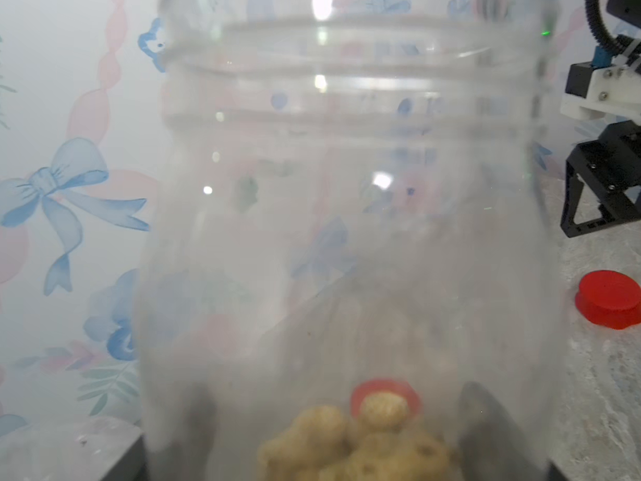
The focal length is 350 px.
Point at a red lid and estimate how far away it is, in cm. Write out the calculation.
Location: (609, 293)
Edges: (605, 325), (618, 272)
Apparent size = sqrt((618 - 605)^2 + (325 - 272)^2) = 55 px
Real size ≈ 7.0 cm
Distance from the camera = focal length * real size / apparent size = 350 * 7.0 / 55 = 44.5 cm
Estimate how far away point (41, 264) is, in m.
0.471
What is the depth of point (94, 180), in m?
0.473
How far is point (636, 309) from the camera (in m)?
0.421
